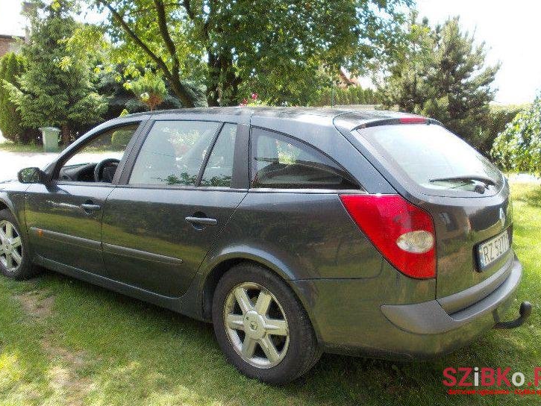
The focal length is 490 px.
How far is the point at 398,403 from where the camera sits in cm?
261

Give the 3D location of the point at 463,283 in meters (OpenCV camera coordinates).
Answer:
(0.95, 0.39, 2.39)

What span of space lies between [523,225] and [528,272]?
7.38 ft

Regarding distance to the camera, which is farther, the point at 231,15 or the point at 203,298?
the point at 231,15

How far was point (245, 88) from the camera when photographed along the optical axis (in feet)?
25.3

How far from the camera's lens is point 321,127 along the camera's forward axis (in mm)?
2622

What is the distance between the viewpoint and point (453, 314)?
2.33 m

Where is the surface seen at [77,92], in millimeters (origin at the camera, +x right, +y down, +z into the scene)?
(-8260, -4755, 21094)

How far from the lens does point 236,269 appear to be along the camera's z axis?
2.78m

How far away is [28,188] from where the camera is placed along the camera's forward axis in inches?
167

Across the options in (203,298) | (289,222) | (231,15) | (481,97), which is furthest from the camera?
(481,97)

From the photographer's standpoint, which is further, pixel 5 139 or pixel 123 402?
pixel 5 139

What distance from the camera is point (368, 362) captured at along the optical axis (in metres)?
3.01

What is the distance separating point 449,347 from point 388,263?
520 mm

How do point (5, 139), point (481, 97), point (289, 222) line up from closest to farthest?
1. point (289, 222)
2. point (481, 97)
3. point (5, 139)

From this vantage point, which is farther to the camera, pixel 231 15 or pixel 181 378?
pixel 231 15

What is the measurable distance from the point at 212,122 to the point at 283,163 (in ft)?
2.39

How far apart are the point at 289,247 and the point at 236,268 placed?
0.44 metres

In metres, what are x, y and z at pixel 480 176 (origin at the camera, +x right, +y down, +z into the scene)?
(1.20, -0.15, 2.77)

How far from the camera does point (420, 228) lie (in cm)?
222

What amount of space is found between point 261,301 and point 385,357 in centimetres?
72

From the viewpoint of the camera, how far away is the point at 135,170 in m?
3.49

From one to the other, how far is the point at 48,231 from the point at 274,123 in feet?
7.55
